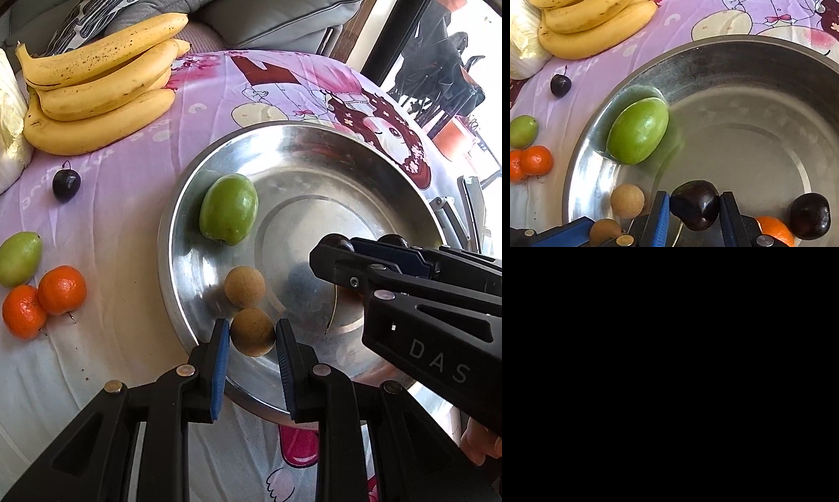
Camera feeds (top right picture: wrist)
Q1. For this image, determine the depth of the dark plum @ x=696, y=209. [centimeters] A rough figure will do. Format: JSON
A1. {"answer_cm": 11}

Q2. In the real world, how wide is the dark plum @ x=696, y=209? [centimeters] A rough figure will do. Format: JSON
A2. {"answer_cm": 3}

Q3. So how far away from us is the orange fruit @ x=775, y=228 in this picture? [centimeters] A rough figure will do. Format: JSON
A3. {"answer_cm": 11}

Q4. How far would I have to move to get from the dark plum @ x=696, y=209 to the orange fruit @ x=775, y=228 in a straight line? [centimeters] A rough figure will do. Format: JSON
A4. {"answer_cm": 4}

